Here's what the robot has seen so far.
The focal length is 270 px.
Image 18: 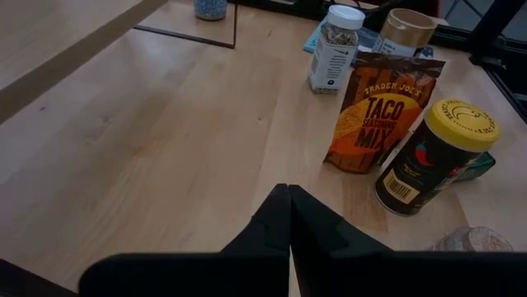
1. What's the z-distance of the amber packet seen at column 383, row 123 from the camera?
249 mm
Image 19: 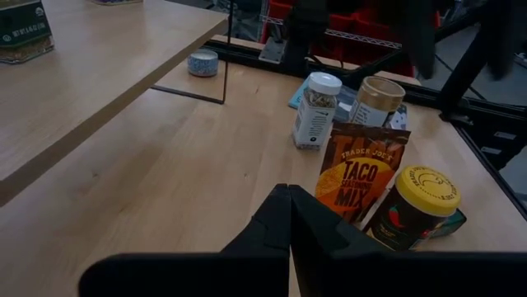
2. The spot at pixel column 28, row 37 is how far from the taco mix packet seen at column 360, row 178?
294 mm
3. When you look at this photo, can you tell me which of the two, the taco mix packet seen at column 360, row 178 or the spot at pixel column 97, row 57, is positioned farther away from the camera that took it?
The taco mix packet seen at column 360, row 178
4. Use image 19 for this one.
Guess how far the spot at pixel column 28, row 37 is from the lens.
187 mm
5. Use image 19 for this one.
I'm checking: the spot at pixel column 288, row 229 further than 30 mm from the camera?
Yes
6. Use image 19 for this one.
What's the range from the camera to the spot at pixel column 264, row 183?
337 mm
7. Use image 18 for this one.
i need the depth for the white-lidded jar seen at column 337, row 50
333 mm
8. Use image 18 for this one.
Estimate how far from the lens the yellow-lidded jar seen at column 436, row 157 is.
207 mm
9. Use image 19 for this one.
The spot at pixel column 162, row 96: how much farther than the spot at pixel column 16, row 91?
297 mm
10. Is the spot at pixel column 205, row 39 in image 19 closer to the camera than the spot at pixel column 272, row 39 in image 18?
Yes
